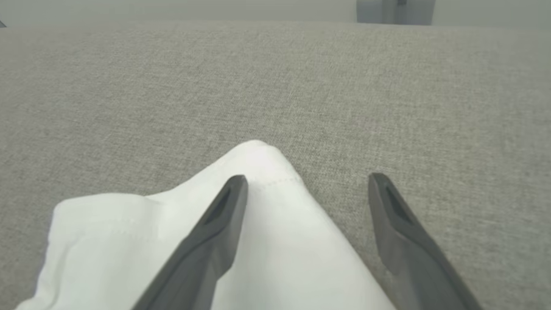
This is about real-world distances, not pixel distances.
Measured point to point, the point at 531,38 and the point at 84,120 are 254 mm apart.
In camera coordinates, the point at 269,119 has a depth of 151 mm.
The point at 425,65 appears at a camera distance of 144 mm.
